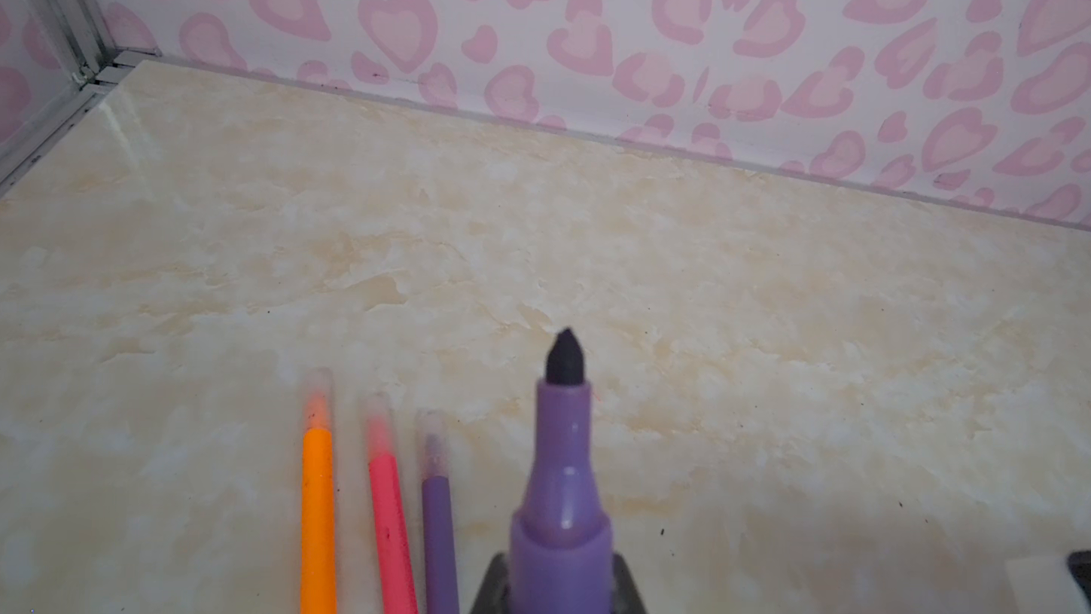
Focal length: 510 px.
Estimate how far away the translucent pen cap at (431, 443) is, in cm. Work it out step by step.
Actual span ≈ 3.9 cm
Endpoints: (428, 409), (435, 476)
Apparent span = sqrt((435 - 428)^2 + (476 - 409)^2) = 67 px
Depth = focal length * actual span / apparent span = 510 * 3.9 / 67 = 29.7 cm
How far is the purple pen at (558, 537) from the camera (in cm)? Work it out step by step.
Actual span ≈ 1.4 cm
Endpoints: (510, 537), (611, 537)
Apparent span = 611 - 510 = 101 px
Depth = focal length * actual span / apparent span = 510 * 1.4 / 101 = 7.1 cm
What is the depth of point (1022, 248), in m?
0.56
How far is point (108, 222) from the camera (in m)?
0.36
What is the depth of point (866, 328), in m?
0.44
